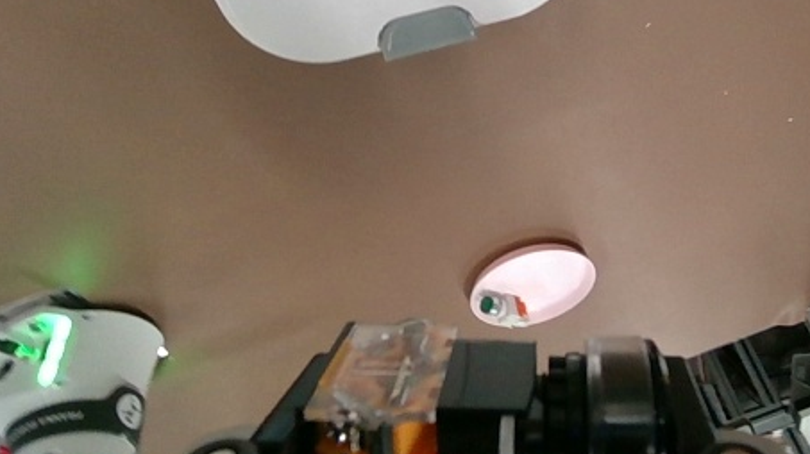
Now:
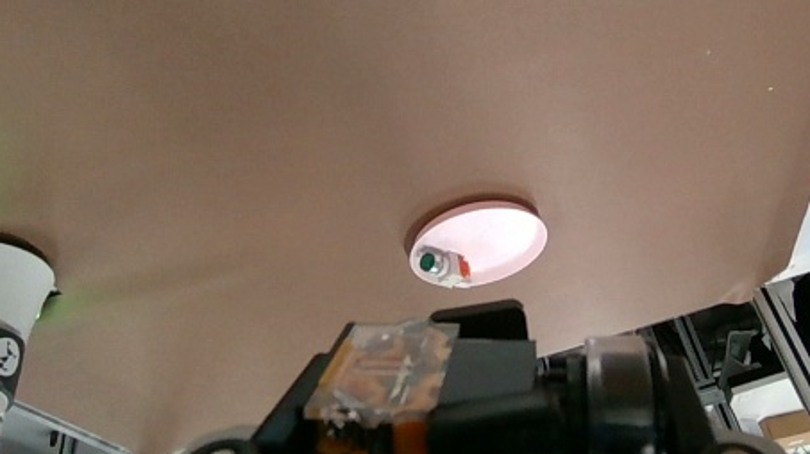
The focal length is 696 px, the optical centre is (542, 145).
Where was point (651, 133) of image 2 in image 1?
[682, 169]
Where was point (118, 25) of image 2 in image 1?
[212, 121]
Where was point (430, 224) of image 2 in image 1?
[486, 269]
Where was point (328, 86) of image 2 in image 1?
[387, 155]
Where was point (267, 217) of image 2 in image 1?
[341, 273]
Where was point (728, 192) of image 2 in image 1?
[765, 218]
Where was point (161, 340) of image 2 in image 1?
[254, 392]
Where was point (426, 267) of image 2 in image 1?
[486, 309]
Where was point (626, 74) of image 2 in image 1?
[652, 119]
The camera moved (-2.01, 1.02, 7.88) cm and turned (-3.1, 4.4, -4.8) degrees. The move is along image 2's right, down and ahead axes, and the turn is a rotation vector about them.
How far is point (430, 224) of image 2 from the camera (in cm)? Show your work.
In image 1: (486, 269)
Lens distortion: small
With the camera's turn undone = (486, 269) rotated by (3.1, -4.4, 4.8) degrees = (424, 224)
Parallax in x = 424 - 430 = -6 px, too small to triangulate
Estimated depth ≈ 86.4 cm
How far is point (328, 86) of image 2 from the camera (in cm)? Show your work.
In image 1: (387, 155)
Lens distortion: small
With the camera's turn undone = (387, 155) rotated by (3.1, -4.4, 4.8) degrees = (331, 102)
Parallax in y = 102 - 86 = 16 px
Pixels from centre = 102 - 145 = -43 px
Depth = (focal length · move down - pixels from centre · move ahead) / parallax = (696 · 1.02 - (-43) · 7.88) / 16 = (709.92 - (-338.84)) / 16 = 1048.76 / 16 = 65.5 cm
